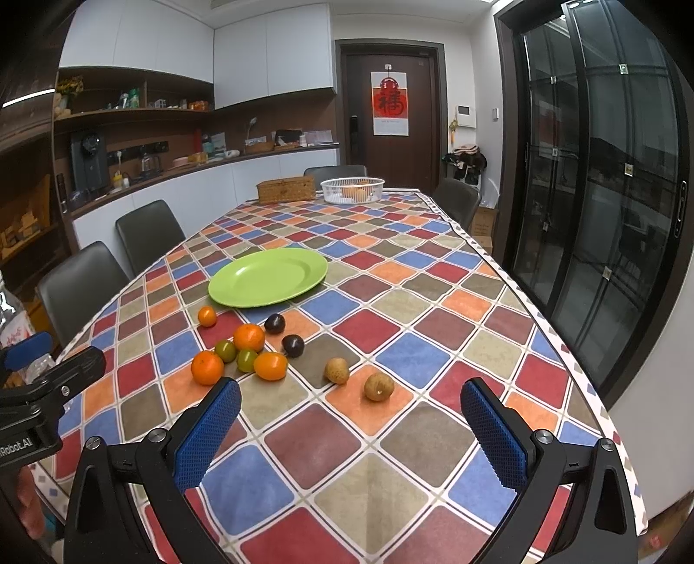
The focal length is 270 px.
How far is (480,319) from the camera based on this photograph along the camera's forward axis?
353 mm

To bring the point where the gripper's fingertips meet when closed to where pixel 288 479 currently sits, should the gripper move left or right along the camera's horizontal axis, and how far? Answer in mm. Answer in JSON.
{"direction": "left", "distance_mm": 53}

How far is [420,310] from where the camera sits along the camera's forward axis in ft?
1.240

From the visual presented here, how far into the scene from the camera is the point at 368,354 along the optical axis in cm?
30.9

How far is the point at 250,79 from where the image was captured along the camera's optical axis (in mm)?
1487

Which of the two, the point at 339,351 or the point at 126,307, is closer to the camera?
the point at 339,351

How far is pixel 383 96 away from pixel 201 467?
8.953ft

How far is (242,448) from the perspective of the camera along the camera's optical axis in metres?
0.205

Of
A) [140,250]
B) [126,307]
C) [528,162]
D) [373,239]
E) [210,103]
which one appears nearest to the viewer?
[126,307]

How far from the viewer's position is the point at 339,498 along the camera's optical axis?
16.8 cm

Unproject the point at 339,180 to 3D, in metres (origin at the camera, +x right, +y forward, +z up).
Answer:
(-0.050, 1.109, 0.529)

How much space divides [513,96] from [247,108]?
2141mm

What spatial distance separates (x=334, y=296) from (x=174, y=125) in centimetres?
228.8

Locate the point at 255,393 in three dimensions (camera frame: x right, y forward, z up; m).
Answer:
(-0.103, 0.262, -0.101)

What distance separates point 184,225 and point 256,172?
865 millimetres

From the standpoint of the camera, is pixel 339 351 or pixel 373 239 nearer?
pixel 339 351

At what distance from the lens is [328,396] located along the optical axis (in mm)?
259

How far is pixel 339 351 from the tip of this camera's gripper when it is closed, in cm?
18.8

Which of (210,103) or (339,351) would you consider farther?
(210,103)

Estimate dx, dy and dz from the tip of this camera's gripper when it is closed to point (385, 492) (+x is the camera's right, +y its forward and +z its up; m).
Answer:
(0.026, 0.042, -0.117)

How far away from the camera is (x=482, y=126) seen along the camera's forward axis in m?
1.742

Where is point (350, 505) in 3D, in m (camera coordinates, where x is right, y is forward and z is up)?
(0.000, 0.162, -0.160)

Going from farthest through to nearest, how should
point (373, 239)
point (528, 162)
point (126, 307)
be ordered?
point (528, 162) → point (373, 239) → point (126, 307)

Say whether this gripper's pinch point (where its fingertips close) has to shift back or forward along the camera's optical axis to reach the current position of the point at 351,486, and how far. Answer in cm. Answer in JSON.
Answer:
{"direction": "forward", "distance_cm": 4.8}

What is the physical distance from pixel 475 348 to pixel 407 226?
0.488 metres

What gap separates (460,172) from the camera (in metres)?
1.933

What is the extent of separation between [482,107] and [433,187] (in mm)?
953
